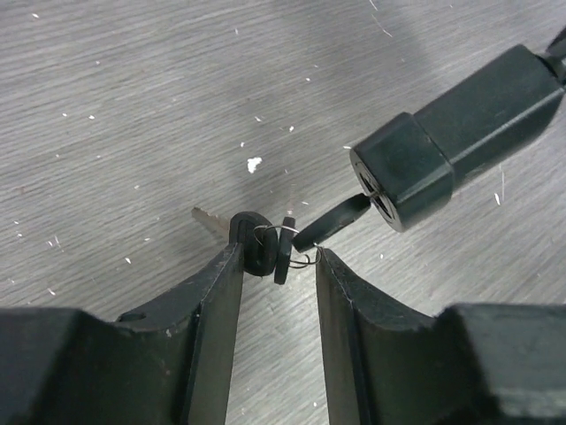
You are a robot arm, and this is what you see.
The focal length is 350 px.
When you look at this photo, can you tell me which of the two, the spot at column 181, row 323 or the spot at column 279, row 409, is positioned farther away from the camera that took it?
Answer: the spot at column 279, row 409
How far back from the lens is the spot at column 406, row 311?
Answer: 8.0 cm
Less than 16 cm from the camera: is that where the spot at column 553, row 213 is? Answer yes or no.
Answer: no
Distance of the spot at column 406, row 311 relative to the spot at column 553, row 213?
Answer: 26.7 cm
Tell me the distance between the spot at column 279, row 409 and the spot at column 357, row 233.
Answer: 10.7 cm
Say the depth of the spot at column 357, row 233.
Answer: 21.2 cm
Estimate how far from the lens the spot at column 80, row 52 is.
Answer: 17.6 cm
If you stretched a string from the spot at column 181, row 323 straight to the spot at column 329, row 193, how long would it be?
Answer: 15.4 cm
